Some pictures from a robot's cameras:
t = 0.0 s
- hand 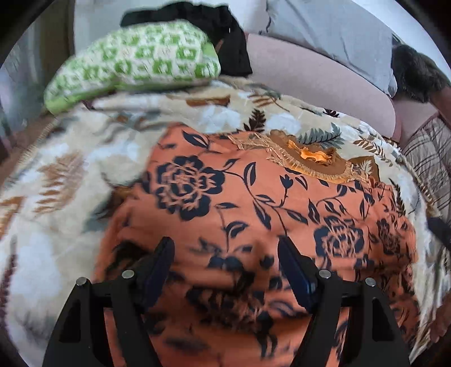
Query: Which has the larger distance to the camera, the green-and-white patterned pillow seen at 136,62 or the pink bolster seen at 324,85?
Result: pink bolster
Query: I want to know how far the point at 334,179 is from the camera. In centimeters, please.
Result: 24
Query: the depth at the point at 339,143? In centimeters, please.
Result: 32
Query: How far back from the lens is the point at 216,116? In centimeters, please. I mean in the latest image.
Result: 29
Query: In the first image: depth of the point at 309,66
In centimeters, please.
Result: 37
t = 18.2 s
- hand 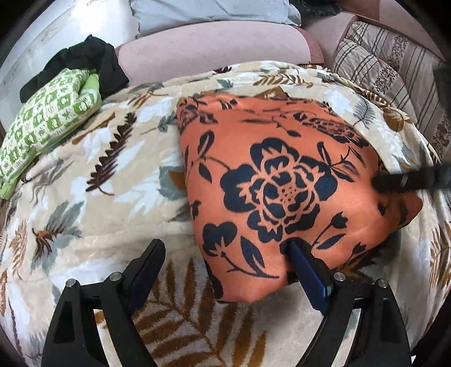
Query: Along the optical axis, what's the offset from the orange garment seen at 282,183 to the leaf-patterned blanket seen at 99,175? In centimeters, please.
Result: 11
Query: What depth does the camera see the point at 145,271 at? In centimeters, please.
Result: 8
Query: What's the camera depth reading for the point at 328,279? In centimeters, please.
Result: 6
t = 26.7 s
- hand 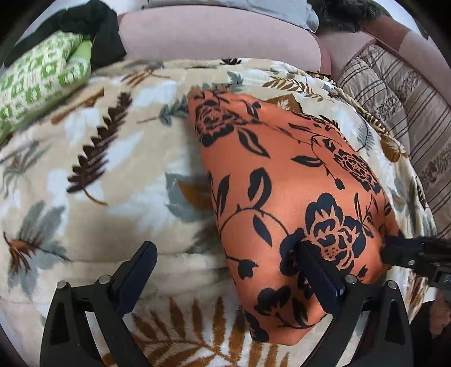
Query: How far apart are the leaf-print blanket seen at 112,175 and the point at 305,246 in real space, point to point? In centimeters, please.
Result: 20
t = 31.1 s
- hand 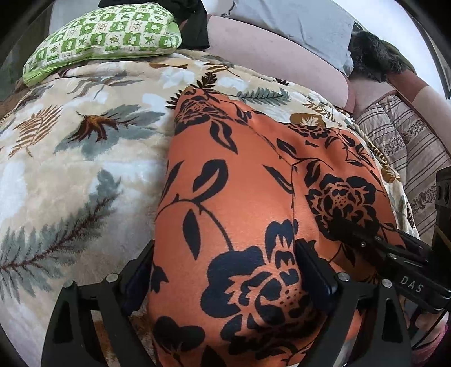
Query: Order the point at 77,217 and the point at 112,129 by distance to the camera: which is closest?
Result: point at 77,217
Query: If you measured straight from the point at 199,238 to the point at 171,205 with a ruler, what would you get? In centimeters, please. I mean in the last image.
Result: 2
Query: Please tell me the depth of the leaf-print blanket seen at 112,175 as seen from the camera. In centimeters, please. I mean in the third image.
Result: 17
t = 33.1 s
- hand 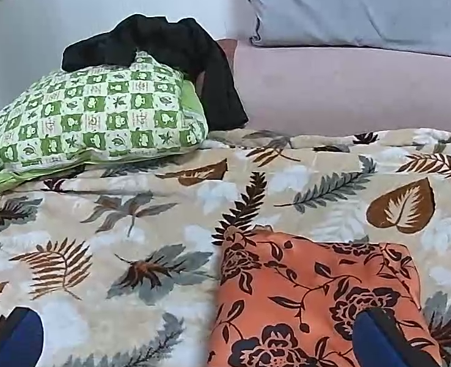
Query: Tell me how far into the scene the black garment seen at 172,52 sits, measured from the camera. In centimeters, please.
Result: 82
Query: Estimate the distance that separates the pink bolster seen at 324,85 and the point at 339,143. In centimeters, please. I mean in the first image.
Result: 23
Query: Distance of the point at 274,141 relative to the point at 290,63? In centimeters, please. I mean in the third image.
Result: 47
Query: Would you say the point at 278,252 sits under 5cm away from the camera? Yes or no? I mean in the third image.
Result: No.
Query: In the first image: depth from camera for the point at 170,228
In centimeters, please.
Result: 14
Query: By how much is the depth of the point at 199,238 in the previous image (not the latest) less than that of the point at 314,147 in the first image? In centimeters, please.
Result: 21
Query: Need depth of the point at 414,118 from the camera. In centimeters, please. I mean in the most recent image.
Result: 78
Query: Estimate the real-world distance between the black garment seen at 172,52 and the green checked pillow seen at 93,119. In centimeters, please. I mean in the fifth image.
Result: 26
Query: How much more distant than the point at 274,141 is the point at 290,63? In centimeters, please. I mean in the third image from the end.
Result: 26
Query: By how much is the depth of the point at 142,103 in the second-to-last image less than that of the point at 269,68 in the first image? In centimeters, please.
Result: 15
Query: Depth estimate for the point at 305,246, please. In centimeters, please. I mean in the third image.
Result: 9
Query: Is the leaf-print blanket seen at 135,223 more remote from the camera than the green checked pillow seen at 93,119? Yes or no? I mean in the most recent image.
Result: No.
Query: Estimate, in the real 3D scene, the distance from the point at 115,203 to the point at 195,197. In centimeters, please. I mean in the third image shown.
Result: 8
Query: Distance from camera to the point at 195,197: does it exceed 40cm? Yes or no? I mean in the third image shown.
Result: No.
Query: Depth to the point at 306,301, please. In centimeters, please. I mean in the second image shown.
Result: 11
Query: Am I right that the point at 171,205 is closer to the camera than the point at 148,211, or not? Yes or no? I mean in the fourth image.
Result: Yes.
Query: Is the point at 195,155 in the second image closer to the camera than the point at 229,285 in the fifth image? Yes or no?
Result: Yes.
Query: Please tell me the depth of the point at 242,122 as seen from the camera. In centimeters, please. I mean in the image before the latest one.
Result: 15
